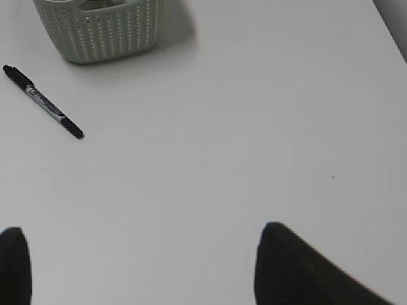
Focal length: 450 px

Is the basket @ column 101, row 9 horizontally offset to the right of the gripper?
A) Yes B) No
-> B) No
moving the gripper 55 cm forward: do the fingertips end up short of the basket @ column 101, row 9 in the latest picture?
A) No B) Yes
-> A) No
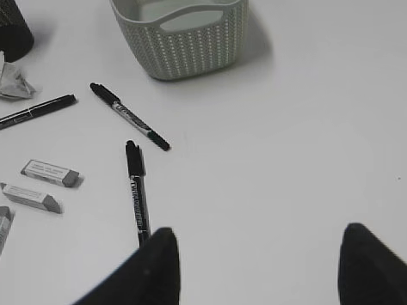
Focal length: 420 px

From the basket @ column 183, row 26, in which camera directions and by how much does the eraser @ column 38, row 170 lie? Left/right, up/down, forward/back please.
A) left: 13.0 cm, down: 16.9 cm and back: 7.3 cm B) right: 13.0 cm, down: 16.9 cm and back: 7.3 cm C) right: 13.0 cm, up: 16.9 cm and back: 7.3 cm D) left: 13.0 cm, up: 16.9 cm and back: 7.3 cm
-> A) left: 13.0 cm, down: 16.9 cm and back: 7.3 cm
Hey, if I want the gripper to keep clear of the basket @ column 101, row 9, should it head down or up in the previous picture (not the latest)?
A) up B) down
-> B) down
